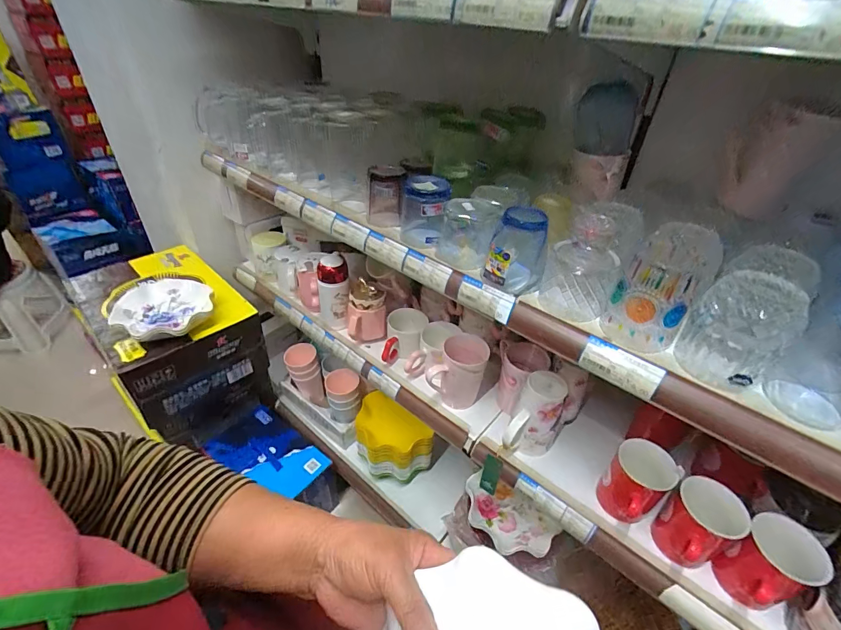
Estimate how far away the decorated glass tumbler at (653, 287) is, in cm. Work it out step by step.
Endpoints: (699, 224), (628, 349)
True size ≈ 15.2 cm
Size in the image = sqrt((699 - 628)^2 + (349 - 224)^2) = 144 px
Focal length ≈ 390 px
Depth = focal length * true size / size in the image = 390 * 15.2 / 144 = 41.2 cm
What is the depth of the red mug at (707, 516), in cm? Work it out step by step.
Endpoints: (730, 490), (665, 556)
True size ≈ 12.4 cm
Size in the image = sqrt((730 - 665)^2 + (556 - 490)^2) = 93 px
Depth = focal length * true size / size in the image = 390 * 12.4 / 93 = 52.0 cm
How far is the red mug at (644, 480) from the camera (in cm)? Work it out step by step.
Endpoints: (665, 450), (604, 510)
True size ≈ 12.4 cm
Size in the image = sqrt((665 - 604)^2 + (510 - 450)^2) = 86 px
Depth = focal length * true size / size in the image = 390 * 12.4 / 86 = 56.2 cm
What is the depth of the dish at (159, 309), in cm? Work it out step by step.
Endpoints: (106, 317), (212, 299)
True size ≈ 22.0 cm
Size in the image = sqrt((212 - 106)^2 + (317 - 299)^2) = 108 px
Depth = focal length * true size / size in the image = 390 * 22.0 / 108 = 79.4 cm
